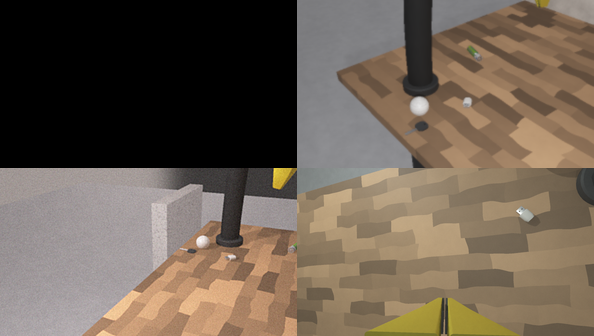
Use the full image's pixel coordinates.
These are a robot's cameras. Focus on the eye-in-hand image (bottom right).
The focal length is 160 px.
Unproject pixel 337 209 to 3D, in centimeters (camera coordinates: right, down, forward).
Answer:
(-32.2, -12.7, 48.0)

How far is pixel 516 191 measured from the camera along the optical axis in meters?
0.322

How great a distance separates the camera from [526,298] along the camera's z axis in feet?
1.030

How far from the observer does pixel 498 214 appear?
13.10 inches

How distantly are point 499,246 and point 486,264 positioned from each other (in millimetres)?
46

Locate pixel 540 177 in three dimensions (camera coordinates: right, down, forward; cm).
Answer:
(18.1, -14.1, 30.9)

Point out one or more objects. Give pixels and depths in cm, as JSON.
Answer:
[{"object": "plug", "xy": [525, 214], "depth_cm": 30.6}]

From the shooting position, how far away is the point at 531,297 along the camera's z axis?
1.021ft

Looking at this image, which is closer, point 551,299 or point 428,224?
point 551,299

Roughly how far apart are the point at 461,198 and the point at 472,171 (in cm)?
6.0

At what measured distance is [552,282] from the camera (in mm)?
300

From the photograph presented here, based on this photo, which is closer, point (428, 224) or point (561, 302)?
point (561, 302)

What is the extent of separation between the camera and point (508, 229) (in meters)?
0.326

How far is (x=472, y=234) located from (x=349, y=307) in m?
0.399

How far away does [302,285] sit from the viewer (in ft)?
1.723

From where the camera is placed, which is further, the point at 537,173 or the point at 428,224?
the point at 428,224

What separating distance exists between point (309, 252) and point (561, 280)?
68.5cm

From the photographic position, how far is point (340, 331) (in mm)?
469
